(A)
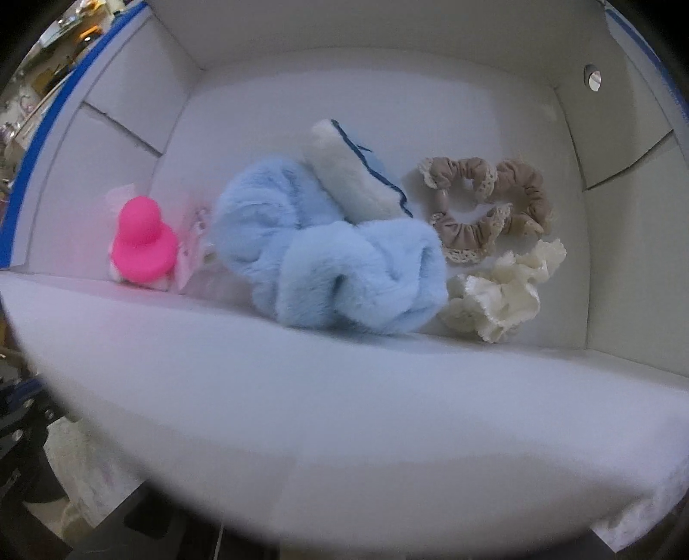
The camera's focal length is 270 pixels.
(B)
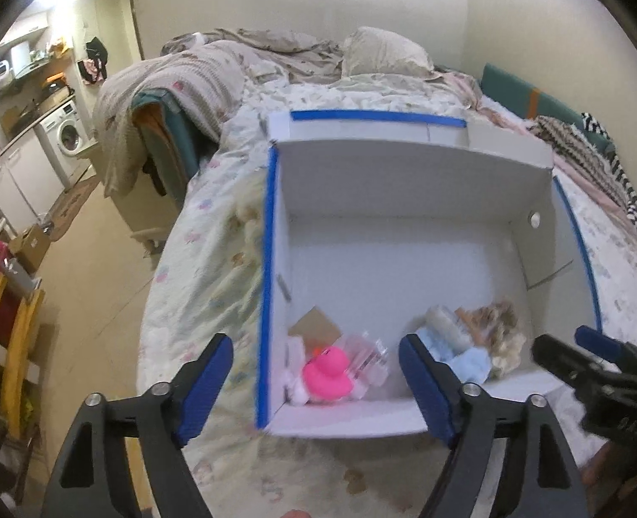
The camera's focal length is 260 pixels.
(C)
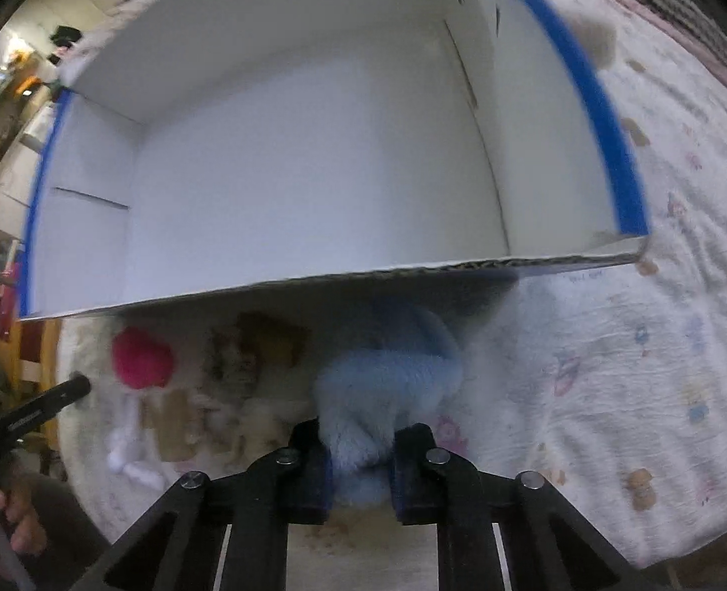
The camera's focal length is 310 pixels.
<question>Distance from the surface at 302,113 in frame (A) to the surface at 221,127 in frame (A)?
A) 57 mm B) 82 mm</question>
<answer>A</answer>
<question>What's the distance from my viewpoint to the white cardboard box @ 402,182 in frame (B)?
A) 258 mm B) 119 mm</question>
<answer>A</answer>
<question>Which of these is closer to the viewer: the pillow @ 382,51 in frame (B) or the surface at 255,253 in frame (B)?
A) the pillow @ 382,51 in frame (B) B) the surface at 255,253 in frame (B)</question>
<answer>B</answer>
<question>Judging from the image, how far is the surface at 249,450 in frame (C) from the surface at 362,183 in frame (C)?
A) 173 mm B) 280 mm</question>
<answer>A</answer>
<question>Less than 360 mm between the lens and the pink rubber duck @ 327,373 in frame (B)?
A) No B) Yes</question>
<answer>B</answer>
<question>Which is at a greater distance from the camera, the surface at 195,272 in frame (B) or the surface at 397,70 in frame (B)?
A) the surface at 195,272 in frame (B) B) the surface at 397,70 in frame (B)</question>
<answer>B</answer>
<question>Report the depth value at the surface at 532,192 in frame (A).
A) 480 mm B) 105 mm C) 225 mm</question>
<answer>B</answer>
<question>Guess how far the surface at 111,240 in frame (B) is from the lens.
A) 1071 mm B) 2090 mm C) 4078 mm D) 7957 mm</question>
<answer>A</answer>
